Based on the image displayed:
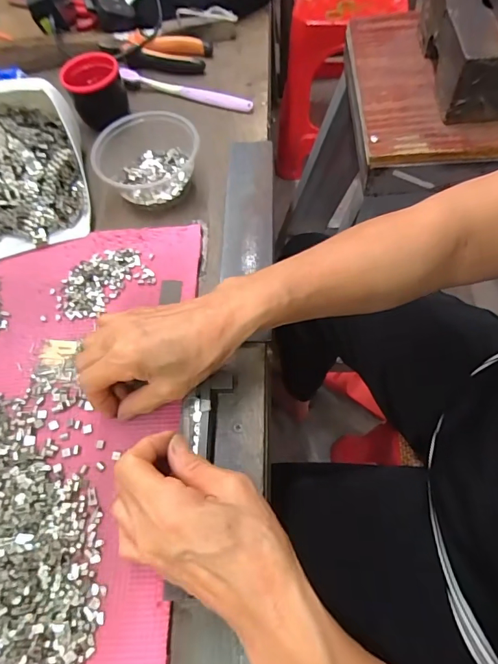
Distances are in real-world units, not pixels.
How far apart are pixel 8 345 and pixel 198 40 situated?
1.497 feet

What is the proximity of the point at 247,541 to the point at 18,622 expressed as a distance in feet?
0.574

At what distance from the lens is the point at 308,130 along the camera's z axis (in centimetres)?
129.2

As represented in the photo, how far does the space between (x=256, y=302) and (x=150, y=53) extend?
442 millimetres

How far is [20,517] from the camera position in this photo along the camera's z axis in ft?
0.994

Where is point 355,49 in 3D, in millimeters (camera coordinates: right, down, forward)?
(151, -402, 606)

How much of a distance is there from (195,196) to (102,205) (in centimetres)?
10.5

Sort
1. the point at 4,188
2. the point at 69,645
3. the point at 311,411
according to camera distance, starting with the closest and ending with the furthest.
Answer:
the point at 69,645 < the point at 4,188 < the point at 311,411

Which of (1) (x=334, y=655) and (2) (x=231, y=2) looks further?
(2) (x=231, y=2)

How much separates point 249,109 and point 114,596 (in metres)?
0.503

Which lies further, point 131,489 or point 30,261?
point 30,261

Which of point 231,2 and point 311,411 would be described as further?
point 311,411

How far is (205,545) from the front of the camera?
8.61 inches

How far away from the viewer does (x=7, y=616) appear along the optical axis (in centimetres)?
27.5

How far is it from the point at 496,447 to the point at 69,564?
333mm

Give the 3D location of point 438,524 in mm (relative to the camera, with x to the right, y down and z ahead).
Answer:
(182, 186, 410)

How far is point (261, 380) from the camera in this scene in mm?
361

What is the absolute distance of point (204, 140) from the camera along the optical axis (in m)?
0.496

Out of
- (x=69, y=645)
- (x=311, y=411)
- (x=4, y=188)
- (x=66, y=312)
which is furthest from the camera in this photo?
(x=311, y=411)

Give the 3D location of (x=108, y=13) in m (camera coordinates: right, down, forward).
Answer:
(-0.187, -0.424, 0.567)

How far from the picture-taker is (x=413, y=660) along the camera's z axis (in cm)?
43.1

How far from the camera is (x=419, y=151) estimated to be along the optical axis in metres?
0.505

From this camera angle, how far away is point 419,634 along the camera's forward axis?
45.3 cm
